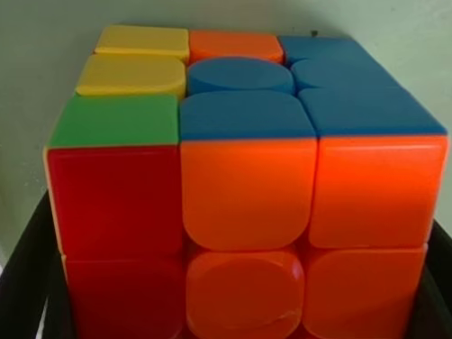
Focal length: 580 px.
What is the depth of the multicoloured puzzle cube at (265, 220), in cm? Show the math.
Real size ≈ 6.1 cm
Edges: (55, 220), (431, 220)
Apparent size = 431 - 55 = 376 px
Depth = focal length × real size / apparent size = 580 × 6.1 / 376 = 9.4 cm
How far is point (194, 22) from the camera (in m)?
0.127
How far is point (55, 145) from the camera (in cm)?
8.8
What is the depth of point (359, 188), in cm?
9.0
